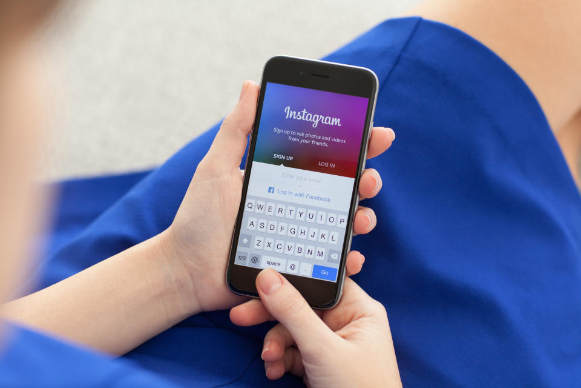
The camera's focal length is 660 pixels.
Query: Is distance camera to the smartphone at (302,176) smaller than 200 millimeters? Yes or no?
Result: No
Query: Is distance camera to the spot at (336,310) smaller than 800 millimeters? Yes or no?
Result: Yes
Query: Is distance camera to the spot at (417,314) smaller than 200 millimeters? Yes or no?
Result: No
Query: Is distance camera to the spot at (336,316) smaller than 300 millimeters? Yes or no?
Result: No
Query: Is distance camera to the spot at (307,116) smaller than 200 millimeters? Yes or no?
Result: No
